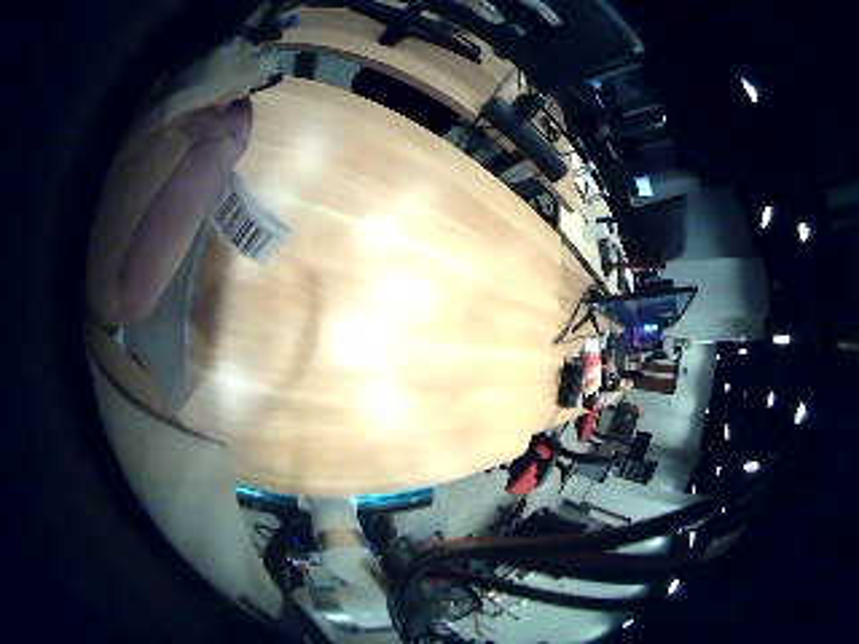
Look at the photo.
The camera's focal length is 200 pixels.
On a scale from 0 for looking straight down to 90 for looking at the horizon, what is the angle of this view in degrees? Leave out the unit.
28
